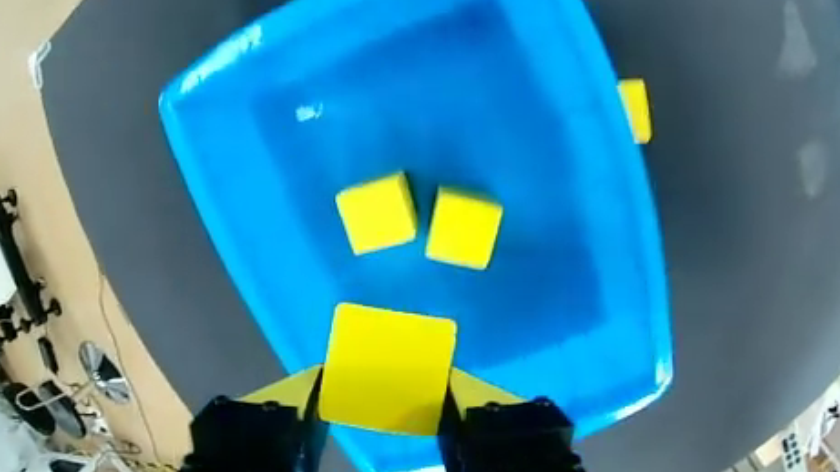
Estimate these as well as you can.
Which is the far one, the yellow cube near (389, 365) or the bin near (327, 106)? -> the bin
